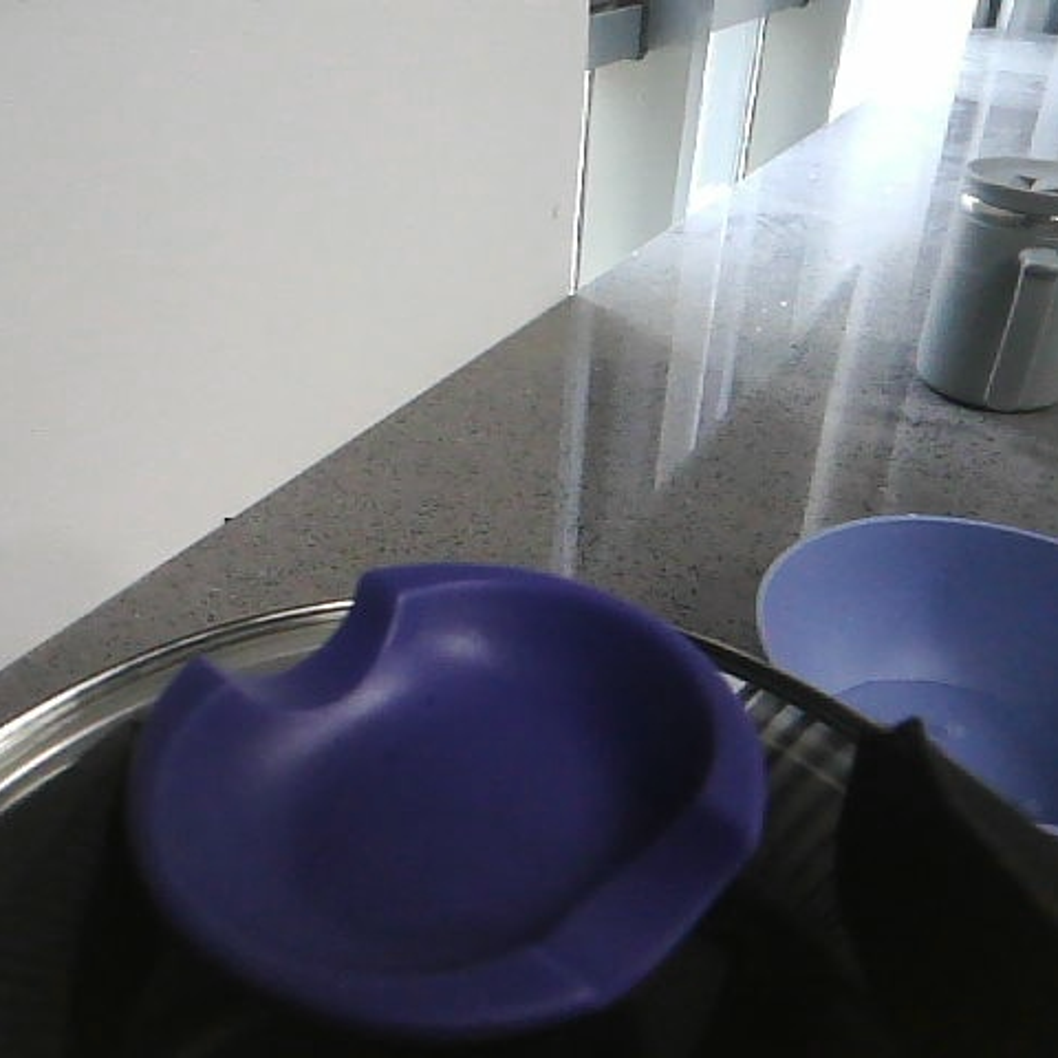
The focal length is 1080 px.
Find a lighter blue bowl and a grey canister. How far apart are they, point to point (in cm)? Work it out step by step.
Lighter blue bowl: pixel (1056, 671), depth: about 38.1 cm
Grey canister: pixel (1037, 225), depth: about 57.1 cm
Gap in the image plane: about 21.6 cm
Depth gap = 57.1 - 38.1 = 19.0 cm
Straight-line distance = sqrt(gap in the image plane^2 + depth gap^2) = sqrt(21.6^2 + 19.0^2) = 28.8 cm
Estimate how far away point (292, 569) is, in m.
0.452
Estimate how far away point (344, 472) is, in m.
0.523
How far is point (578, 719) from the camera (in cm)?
11.7
